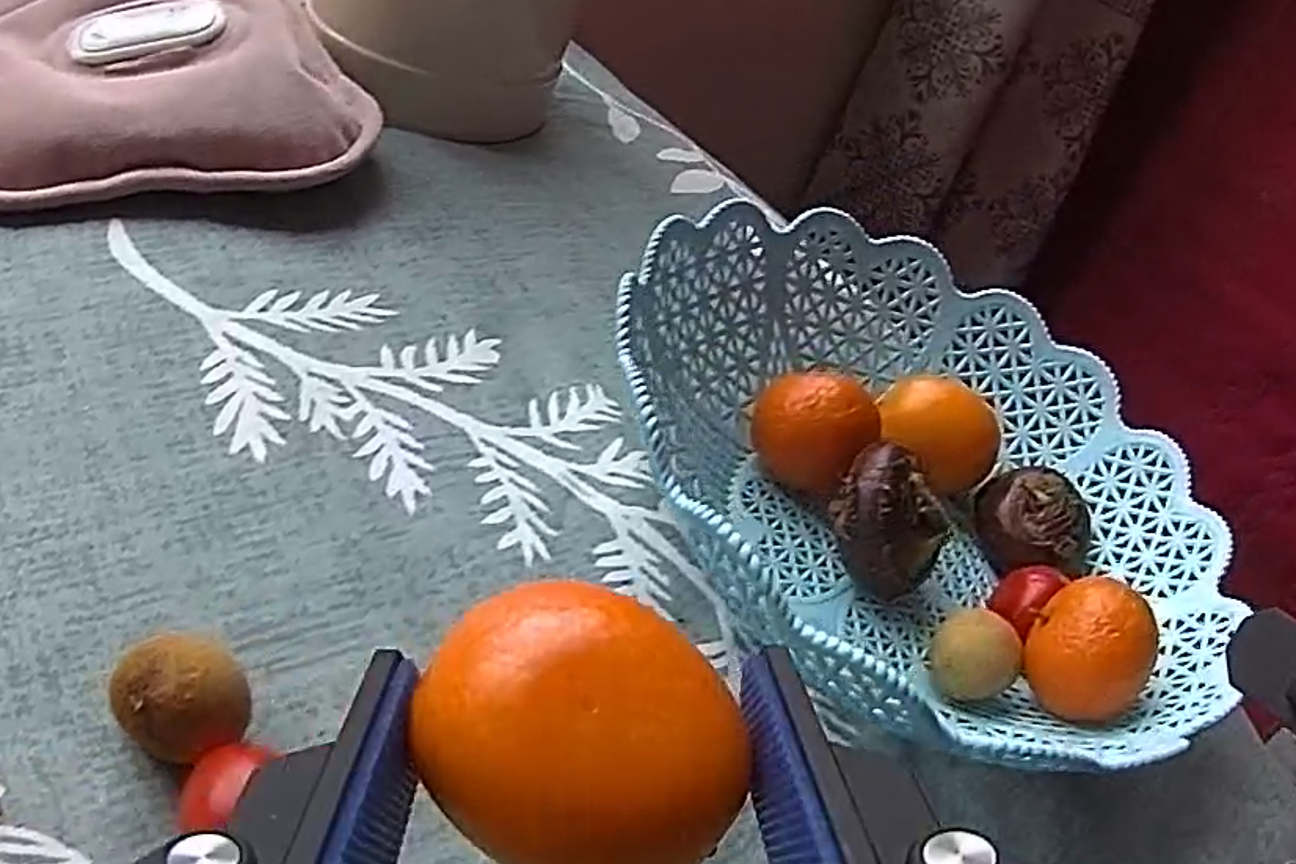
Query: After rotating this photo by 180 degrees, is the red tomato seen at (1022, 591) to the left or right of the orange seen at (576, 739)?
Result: Left
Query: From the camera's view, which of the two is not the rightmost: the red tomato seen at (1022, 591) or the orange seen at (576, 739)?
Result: The orange
